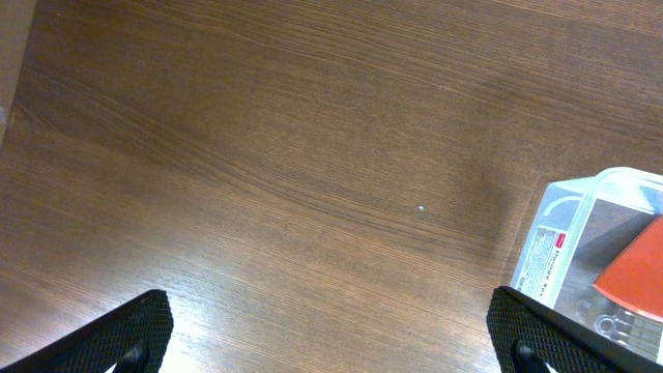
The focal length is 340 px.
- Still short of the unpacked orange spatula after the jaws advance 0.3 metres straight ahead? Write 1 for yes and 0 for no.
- 0
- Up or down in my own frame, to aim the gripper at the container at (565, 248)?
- down
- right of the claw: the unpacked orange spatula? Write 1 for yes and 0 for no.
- 1
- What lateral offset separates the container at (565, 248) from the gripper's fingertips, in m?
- 0.175 metres right
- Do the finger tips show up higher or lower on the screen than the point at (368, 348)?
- higher
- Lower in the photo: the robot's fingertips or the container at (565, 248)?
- the robot's fingertips
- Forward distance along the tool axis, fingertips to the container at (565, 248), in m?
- approximately 0.135 metres
